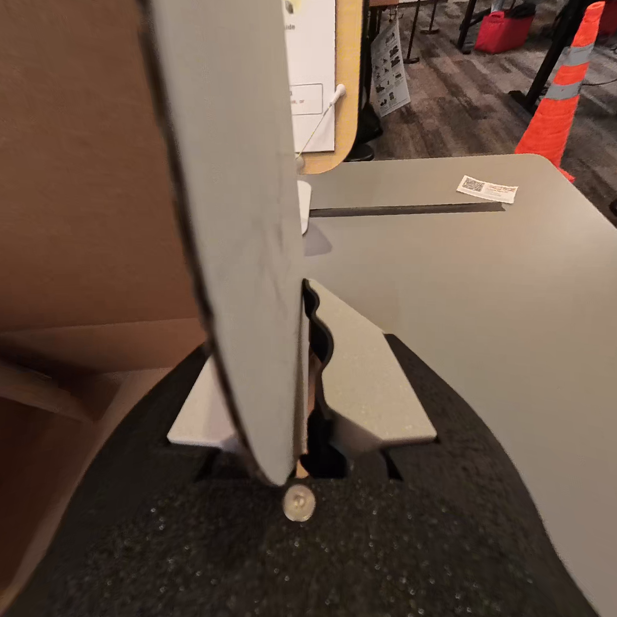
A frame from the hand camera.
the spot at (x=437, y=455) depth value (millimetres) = 61
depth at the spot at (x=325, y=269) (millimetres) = 396
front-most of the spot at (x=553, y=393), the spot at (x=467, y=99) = spot at (x=553, y=393)
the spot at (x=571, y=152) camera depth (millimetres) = 1787
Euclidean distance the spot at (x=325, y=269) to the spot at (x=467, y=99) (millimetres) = 2920
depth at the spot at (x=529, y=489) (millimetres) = 232
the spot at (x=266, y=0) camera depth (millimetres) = 84
